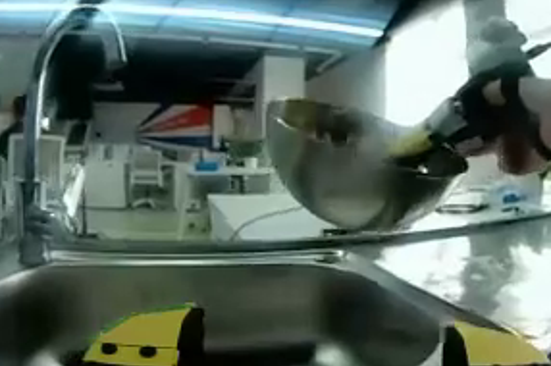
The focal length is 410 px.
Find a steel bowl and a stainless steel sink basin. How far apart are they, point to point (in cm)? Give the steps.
Steel bowl: at (330, 158), depth ≈ 36.2 cm
Stainless steel sink basin: at (301, 330), depth ≈ 50.8 cm
Offset in the image plane ≈ 23.3 cm
Depth offset = 50.8 - 36.2 = 14.6 cm
Total distance = √(offset in the image plane² + depth offset²) = √(23.3² + 14.6²) = 27.5 cm
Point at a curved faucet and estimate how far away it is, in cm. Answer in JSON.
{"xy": [43, 224], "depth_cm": 40.7}
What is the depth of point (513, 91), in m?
0.372
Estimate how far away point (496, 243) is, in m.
0.578
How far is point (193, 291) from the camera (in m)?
0.486
